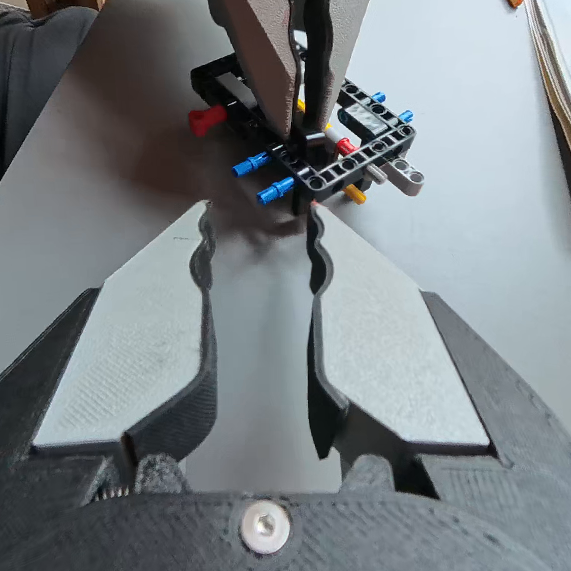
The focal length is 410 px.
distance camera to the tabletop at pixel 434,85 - 9 inches.
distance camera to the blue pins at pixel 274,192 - 6 inches.
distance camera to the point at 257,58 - 5 inches.
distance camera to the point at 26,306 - 6 inches.
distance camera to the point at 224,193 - 7 inches.
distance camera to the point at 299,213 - 7 inches.
